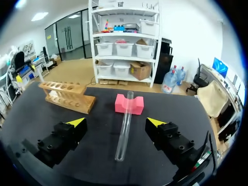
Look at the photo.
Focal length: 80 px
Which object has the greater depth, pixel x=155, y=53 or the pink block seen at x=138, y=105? Pixel x=155, y=53.
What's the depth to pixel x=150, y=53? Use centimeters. 116.9 cm.
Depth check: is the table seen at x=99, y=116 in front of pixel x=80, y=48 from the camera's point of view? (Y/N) Y.
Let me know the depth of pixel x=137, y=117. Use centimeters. 23.0 cm.
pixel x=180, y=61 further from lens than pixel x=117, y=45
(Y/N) Y.
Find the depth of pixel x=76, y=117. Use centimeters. 22.2 cm.
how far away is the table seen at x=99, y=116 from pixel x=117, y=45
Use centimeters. 122.2 cm.
